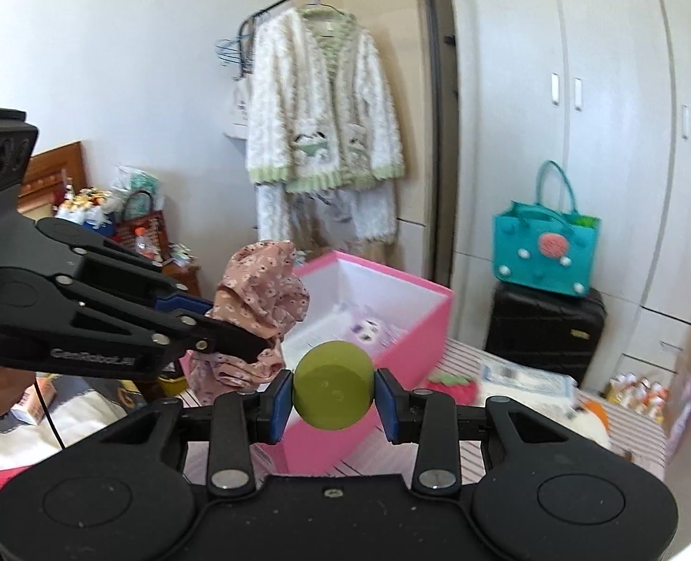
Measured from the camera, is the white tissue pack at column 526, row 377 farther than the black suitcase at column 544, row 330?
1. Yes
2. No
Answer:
2
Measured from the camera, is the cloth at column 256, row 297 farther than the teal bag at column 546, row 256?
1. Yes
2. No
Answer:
2
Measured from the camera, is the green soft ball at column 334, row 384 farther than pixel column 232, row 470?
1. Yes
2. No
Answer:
1
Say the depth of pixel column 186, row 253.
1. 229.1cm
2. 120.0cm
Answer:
2
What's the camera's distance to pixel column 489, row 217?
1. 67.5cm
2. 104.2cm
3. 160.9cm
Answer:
2
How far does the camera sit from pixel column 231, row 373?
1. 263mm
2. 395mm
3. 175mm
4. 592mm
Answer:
3
